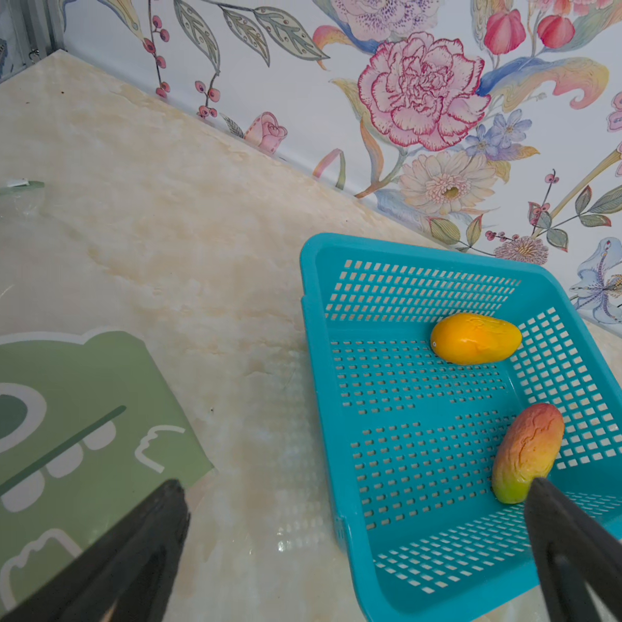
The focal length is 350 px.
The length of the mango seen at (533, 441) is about 11 centimeters.
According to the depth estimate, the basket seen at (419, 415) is 37 centimeters from the camera.
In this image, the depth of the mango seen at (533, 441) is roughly 36 centimeters.
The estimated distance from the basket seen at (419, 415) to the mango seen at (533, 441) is 12 centimeters.
